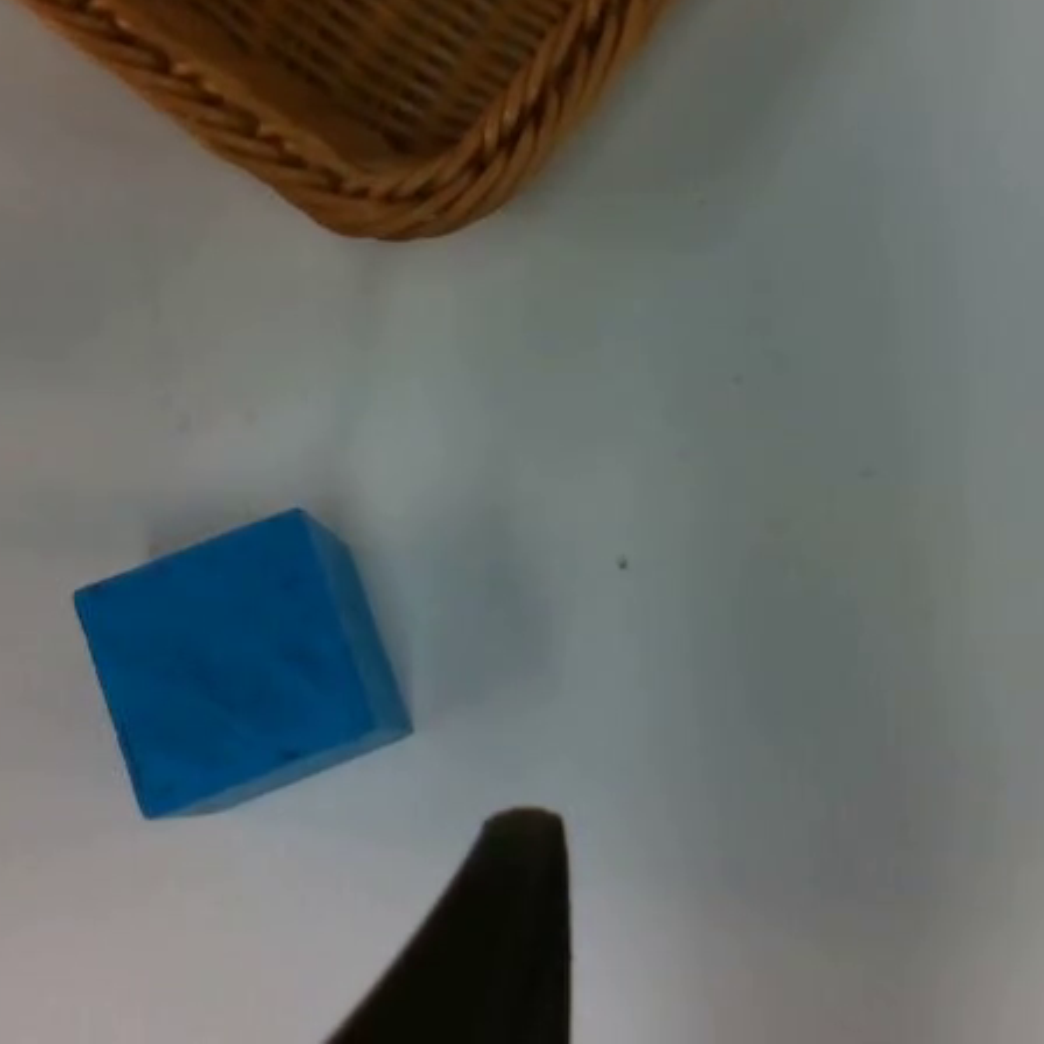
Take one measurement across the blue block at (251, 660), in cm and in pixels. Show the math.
True size ≈ 5.9 cm
Endpoints: (111, 710), (372, 618)
Size in pixels = √((372 − 111)² + (710 − 618)²) = 277 px
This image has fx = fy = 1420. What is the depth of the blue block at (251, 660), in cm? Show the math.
Distance from the camera = focal length × true size ÷ size in pixels = 1420 × 5.9 ÷ 277 = 30.2 cm
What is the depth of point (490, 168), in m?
0.293
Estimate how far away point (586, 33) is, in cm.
29.9
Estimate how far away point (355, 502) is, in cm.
34.7
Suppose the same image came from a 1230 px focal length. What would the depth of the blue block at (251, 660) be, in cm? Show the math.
Distance from the camera = focal length × true size ÷ size in pixels = 1230 × 5.9 ÷ 277 = 26.2 cm
